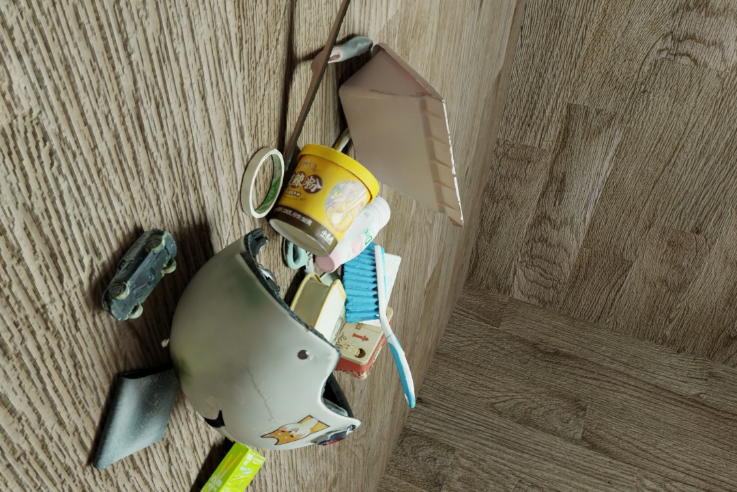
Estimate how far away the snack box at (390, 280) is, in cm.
132.1
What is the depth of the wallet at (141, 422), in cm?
66.5
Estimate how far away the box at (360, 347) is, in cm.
137.5
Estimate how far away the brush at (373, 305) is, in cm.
108.6
